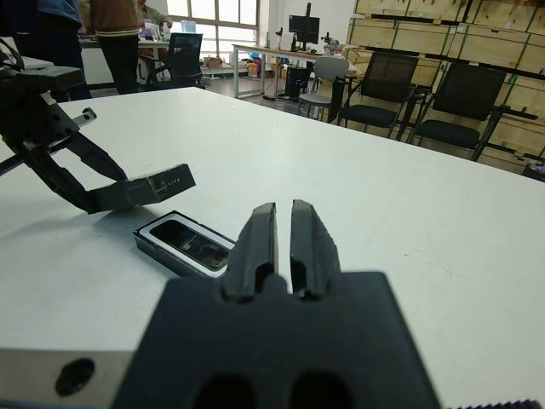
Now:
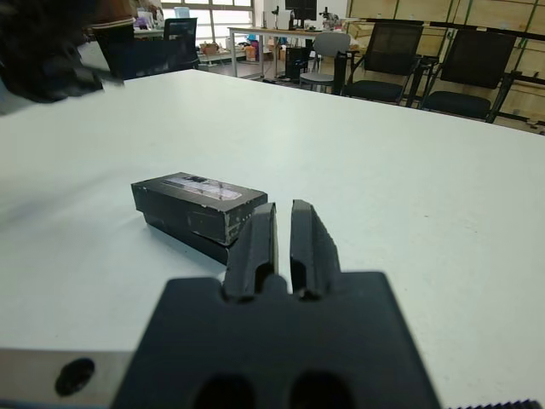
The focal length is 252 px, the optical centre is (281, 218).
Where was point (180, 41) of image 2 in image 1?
[185, 54]
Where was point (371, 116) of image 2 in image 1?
[363, 147]
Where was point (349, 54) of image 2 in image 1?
[347, 80]
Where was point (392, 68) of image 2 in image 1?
[388, 95]
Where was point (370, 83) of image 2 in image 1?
[365, 108]
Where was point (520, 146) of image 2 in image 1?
[501, 186]
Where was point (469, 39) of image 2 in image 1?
[462, 72]
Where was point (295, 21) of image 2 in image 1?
[298, 43]
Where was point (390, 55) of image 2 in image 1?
[386, 83]
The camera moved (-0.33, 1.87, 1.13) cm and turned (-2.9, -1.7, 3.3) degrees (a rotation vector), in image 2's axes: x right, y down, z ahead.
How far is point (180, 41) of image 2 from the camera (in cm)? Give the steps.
Same point in image 1: (185, 54)
Lens distortion: small
Without the rotation = (185, 54) rotated by (2.9, 1.7, -3.3) degrees = (181, 43)
Disparity in y = 43 - 41 = 2 px, too small to triangulate
Depth ~ 215.9 cm
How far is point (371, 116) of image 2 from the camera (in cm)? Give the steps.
Same point in image 1: (363, 147)
Lens distortion: small
Without the rotation = (363, 147) rotated by (2.9, 1.7, -3.3) degrees = (368, 127)
Disparity in y = 127 - 116 = 11 px
Pixels from centre = 127 - 218 = -91 px
Depth = (focal length * move down - pixels from centre * move ahead) / disparity = (252 * 1.87 - (-91) * 1.13) / 11 = (471.24 - (-102.83)) / 11 = 574.07 / 11 = 52.2 cm
